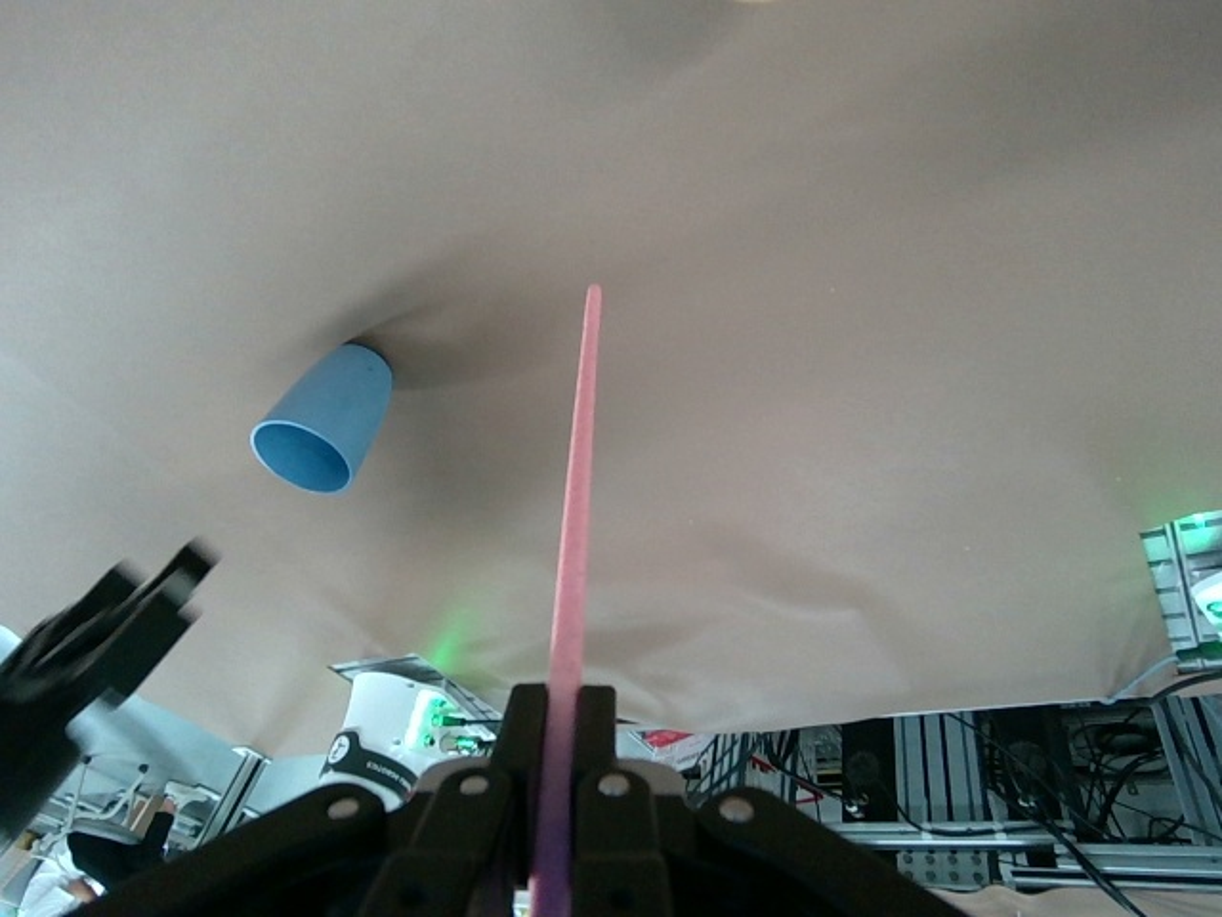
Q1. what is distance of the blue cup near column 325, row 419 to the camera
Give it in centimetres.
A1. 52.6

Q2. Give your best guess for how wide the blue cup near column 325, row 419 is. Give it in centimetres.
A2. 7.4

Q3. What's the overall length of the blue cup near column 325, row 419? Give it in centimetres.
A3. 11.9

